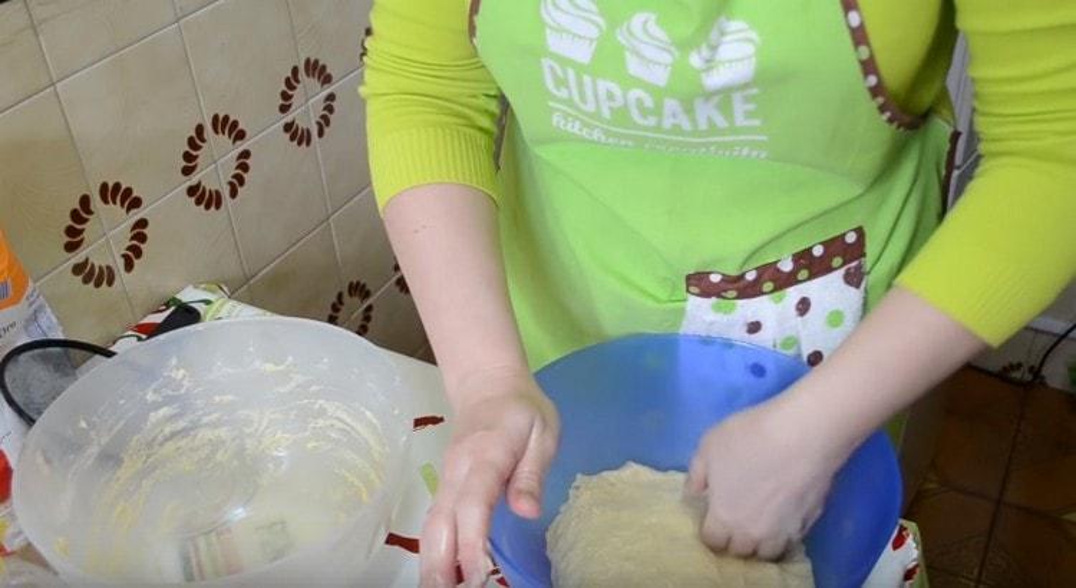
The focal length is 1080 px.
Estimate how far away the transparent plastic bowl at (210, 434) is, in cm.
76.8
